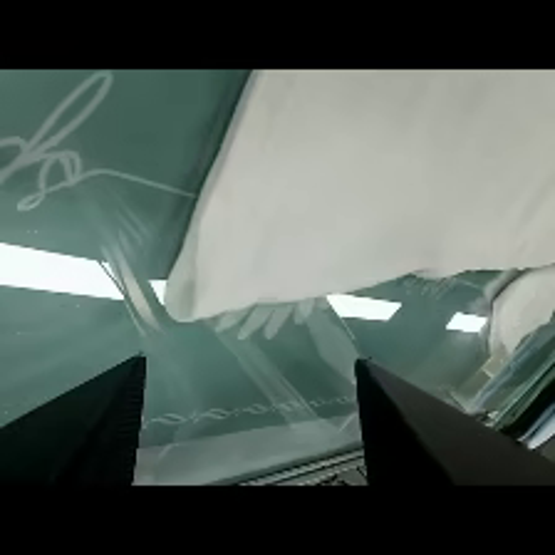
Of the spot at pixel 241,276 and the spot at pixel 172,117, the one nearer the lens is the spot at pixel 172,117.
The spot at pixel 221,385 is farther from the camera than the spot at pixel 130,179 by 0.119 meters.
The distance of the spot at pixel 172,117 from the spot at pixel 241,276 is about 0.088 meters.
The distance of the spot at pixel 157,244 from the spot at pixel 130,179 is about 0.032 meters.
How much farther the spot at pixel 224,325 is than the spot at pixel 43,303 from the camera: 0.074 meters.
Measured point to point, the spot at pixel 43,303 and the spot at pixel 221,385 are 0.129 meters apart.
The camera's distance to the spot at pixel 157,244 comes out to 0.211 meters.
